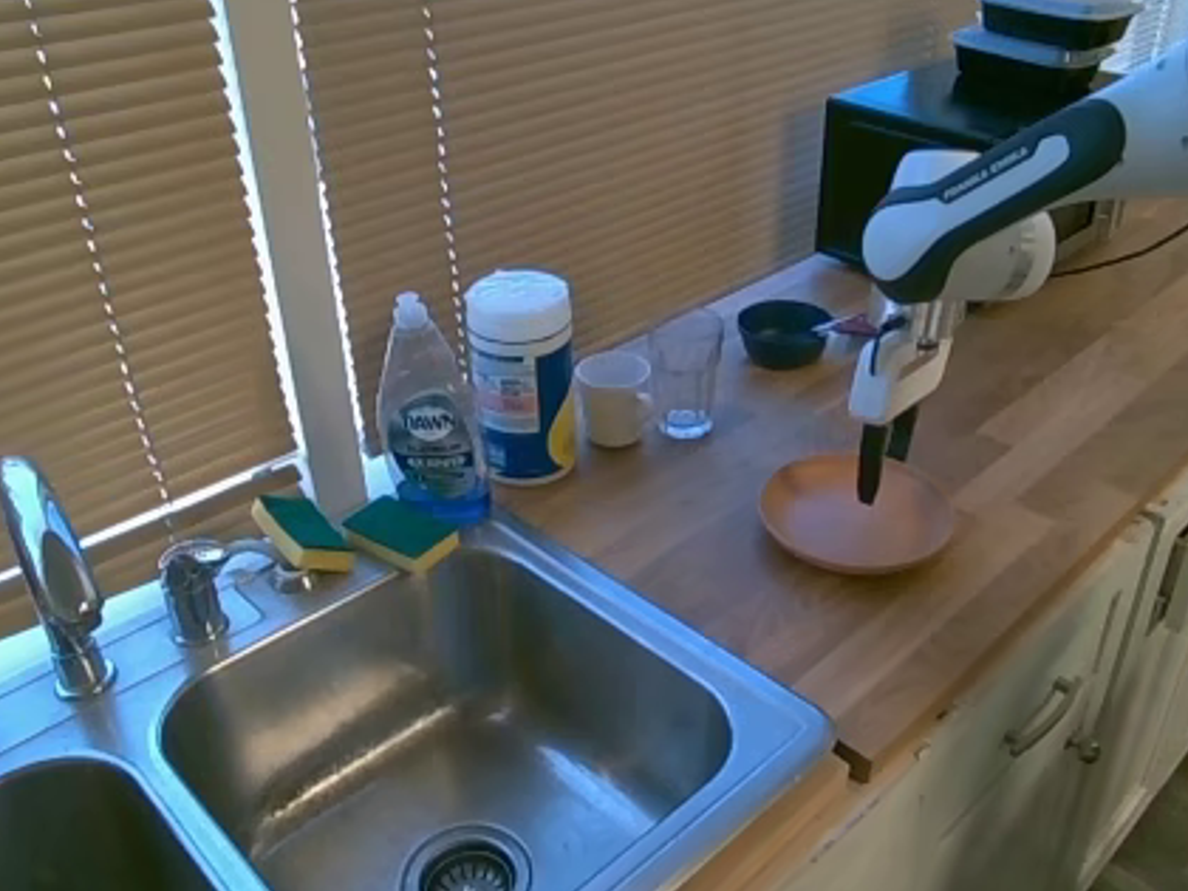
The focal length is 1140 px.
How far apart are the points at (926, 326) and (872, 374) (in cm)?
7.9
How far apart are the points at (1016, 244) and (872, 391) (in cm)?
18.3
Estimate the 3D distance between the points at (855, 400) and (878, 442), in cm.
6.6
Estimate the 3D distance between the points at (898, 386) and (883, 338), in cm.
5.5
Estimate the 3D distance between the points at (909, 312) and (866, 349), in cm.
6.1
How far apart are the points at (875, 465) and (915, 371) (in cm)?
10.0
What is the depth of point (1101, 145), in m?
0.814
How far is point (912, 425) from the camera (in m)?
1.194
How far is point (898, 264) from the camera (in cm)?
95.5
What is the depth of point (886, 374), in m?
1.054
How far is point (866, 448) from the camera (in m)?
1.121
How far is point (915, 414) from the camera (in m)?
1.189
